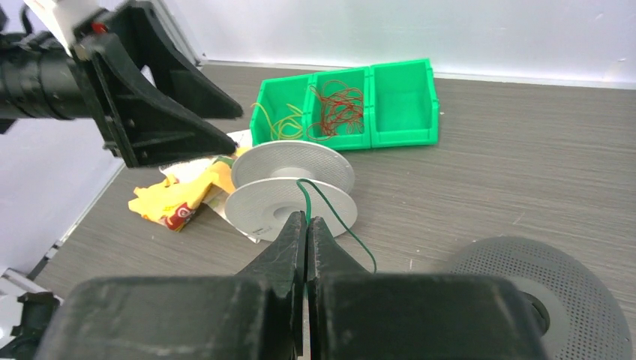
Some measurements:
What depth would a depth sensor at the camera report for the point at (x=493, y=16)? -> That's 60.8 cm.
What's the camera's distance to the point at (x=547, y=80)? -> That's 64.8 cm.
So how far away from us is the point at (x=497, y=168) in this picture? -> It's 56.7 cm away.
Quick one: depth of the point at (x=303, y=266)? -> Roughly 8.9 cm.
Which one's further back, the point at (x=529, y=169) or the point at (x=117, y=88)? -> It's the point at (x=529, y=169).
